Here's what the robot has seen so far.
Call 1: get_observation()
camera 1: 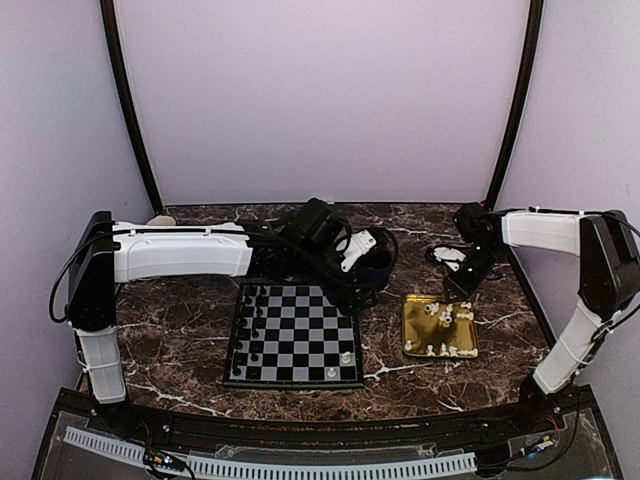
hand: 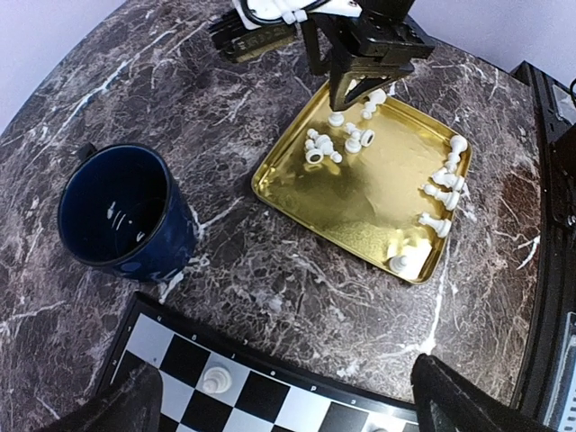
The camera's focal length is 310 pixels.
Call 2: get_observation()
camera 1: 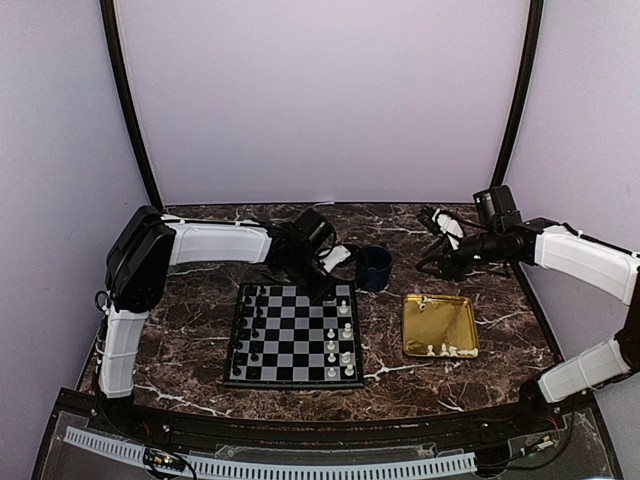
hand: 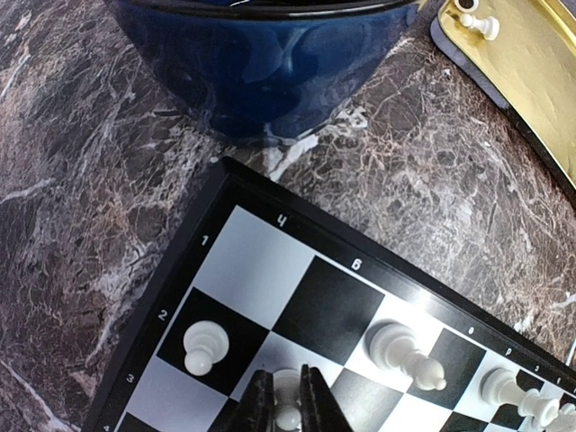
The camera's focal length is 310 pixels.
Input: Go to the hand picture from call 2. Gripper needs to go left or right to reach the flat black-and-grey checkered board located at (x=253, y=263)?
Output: left
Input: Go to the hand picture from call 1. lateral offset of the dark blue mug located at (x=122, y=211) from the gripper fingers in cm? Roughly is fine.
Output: 14 centimetres left
